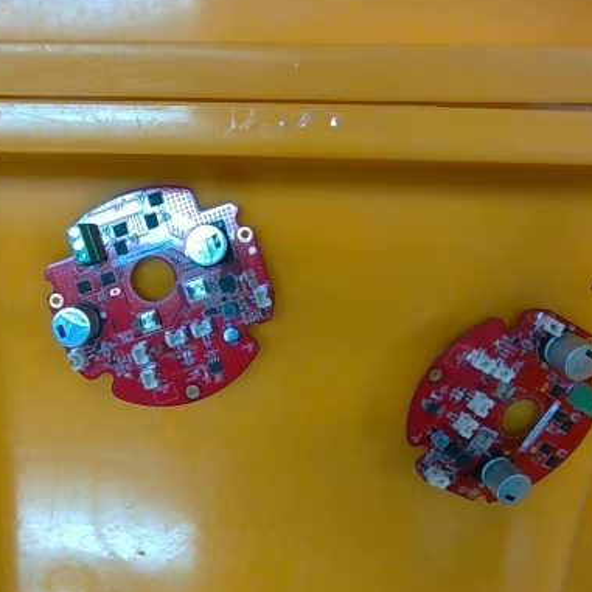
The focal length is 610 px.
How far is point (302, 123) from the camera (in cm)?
18.1
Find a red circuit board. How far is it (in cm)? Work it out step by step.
Position in the image: (516, 364)
Opposite edges: (455, 492), (556, 316)
Span in pixels = √((556 - 455)² + (492 - 316)²) = 203 px
Real span ≈ 9.1 cm
Depth = focal length × real span / span in pixels = 610 × 9.1 / 203 = 27.3 cm
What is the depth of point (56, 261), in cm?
26.1
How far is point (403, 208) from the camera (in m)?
0.250
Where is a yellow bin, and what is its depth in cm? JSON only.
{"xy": [404, 115], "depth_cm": 18.0}
